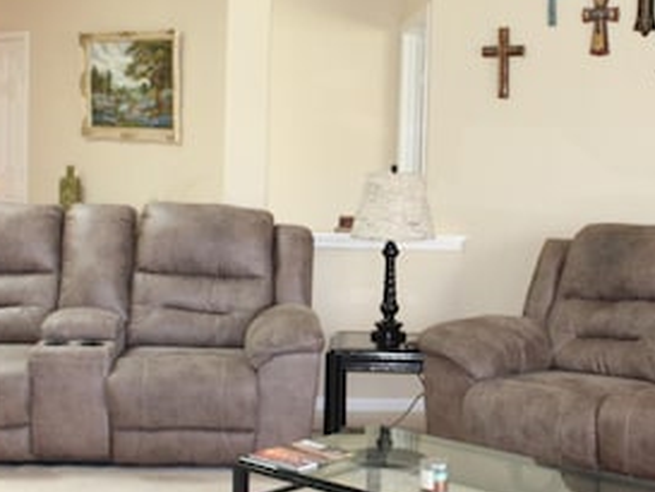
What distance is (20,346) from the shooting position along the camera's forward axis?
201 inches

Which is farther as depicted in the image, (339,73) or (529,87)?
(339,73)

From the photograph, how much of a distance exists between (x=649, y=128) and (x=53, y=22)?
4.72 m

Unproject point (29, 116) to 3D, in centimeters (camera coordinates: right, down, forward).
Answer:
(-205, -90, 871)

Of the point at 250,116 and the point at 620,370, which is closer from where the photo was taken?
the point at 620,370

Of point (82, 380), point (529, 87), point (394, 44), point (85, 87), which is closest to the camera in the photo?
point (82, 380)

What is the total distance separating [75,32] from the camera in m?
8.36

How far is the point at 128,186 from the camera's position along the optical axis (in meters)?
8.10

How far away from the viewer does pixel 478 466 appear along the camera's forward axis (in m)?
3.56

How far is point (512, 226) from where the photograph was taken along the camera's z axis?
18.5ft

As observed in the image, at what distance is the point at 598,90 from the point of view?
5359 millimetres

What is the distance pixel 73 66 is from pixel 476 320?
4518mm

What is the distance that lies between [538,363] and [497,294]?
3.09 ft

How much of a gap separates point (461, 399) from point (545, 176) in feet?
4.65

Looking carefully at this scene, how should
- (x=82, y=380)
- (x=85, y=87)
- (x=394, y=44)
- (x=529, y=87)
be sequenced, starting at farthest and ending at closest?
(x=85, y=87), (x=394, y=44), (x=529, y=87), (x=82, y=380)

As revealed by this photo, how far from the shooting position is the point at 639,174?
5.26 meters

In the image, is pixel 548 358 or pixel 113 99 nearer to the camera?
pixel 548 358

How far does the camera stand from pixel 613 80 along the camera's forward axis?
5316 millimetres

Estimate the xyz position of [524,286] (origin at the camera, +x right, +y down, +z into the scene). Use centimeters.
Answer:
(91, 19, 560)

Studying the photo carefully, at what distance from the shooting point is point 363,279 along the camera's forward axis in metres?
5.78

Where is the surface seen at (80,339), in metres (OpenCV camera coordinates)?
(-0.94, 0.36, 4.80)

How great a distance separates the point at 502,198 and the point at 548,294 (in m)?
0.75

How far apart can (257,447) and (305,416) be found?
0.70 feet
